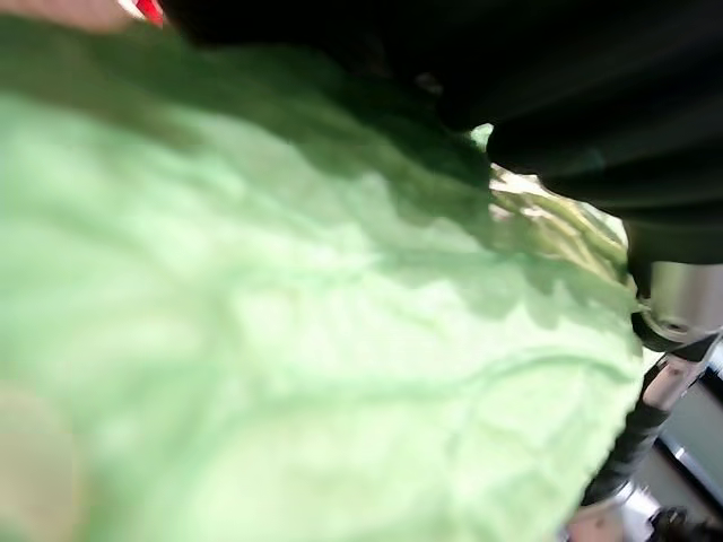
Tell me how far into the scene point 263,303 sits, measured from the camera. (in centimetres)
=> 6.9 centimetres.
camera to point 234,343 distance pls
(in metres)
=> 0.064 metres.
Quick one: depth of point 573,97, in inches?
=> 2.4 inches.
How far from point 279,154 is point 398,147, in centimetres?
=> 3.3 centimetres.
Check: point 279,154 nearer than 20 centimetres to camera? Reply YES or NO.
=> YES.
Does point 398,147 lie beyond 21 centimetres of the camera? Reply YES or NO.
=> NO.
